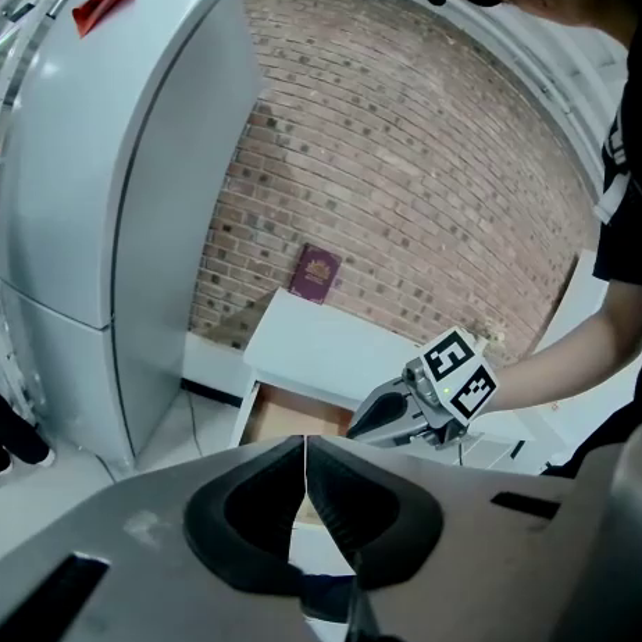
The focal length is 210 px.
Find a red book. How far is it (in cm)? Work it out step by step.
Location: (316, 271)
Edges: (296, 267), (332, 281)
Span in the image = √((332 − 296)² + (281 − 267)²) = 39 px
Actual span ≈ 16.3 cm
Distance from the camera = focal length × actual span ÷ span in the image = 210 × 16.3 ÷ 39 = 87.8 cm
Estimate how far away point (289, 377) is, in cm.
40.4
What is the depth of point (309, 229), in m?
0.822
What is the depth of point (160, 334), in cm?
66.8
